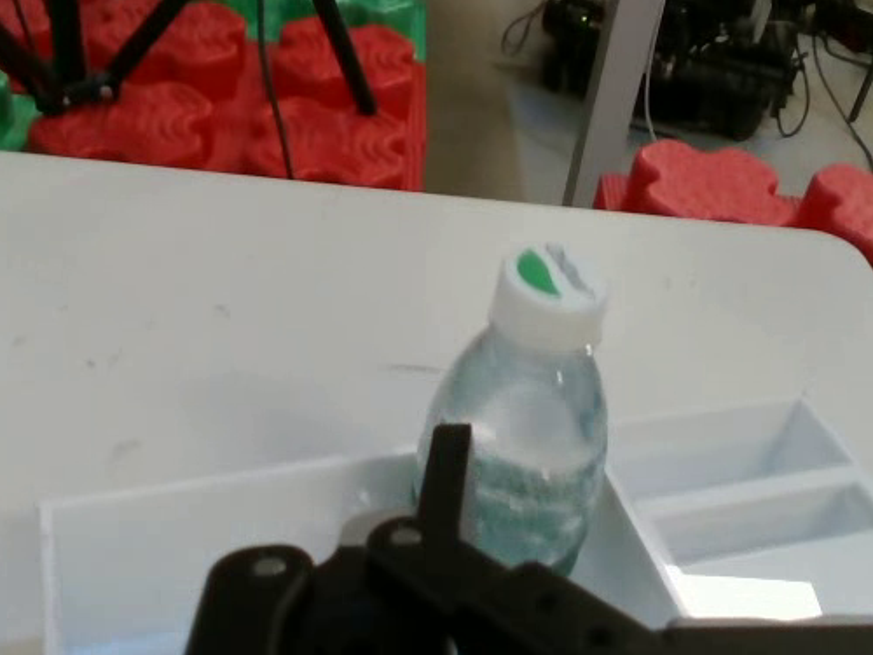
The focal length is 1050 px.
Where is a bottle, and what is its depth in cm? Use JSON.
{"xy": [522, 383], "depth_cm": 30.6}
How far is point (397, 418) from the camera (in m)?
0.509
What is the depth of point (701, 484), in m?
0.459
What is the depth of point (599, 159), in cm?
129.3
